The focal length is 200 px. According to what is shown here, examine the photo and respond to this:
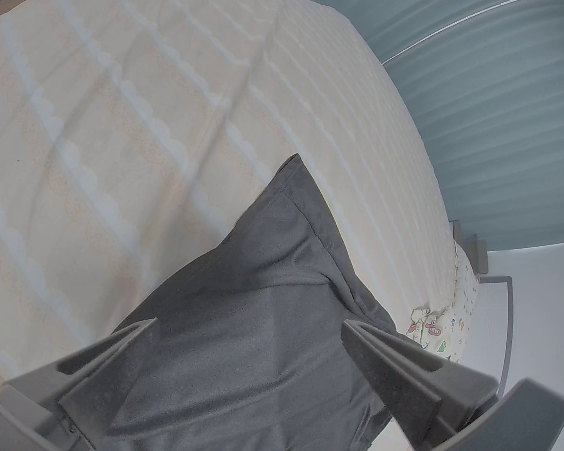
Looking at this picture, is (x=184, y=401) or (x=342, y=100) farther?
(x=342, y=100)

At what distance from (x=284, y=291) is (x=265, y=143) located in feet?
0.533

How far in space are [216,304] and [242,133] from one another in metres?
0.173

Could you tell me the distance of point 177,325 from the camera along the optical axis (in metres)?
0.129

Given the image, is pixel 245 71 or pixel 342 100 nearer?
pixel 245 71

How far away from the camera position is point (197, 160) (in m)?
0.163

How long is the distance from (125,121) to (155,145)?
0.036 metres

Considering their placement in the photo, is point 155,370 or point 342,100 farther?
point 342,100

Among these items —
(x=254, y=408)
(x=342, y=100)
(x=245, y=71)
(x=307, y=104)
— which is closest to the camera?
(x=254, y=408)

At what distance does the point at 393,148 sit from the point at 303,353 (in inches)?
22.32

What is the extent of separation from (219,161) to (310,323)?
0.657 ft

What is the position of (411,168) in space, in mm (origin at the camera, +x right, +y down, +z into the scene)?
(448, -190, 619)

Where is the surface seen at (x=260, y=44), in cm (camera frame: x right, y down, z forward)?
(-2.2, -28.4, 24.5)

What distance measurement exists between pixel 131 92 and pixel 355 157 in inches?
13.73

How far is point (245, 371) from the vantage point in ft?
0.521

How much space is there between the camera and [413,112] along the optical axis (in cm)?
111.5

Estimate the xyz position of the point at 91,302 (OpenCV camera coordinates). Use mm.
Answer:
(-134, 56, 96)

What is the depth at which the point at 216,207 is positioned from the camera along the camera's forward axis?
0.171 metres

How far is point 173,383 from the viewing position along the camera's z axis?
117 mm

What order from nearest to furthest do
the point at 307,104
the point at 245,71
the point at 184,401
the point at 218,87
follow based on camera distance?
the point at 184,401 → the point at 218,87 → the point at 245,71 → the point at 307,104

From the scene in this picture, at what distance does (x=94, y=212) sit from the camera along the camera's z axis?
0.106 metres

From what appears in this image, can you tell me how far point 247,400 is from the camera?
0.155m

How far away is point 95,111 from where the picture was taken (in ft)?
0.352
